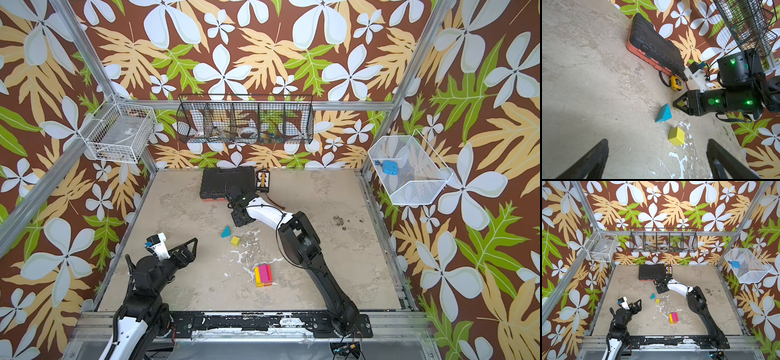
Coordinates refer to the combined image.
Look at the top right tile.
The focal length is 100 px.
- What's the left-right separation from the fingertips to the teal wedge located at (664, 114)?
- 19 millimeters to the right
- left/right distance from the fingertips to the yellow cube located at (676, 136)
- 50 millimeters to the right
- remaining TCP advance to the teal wedge located at (664, 114)?
- ~144 millimeters
- How far ahead along the tool axis is the yellow cube located at (676, 136) from the TCP?
- ~112 millimeters
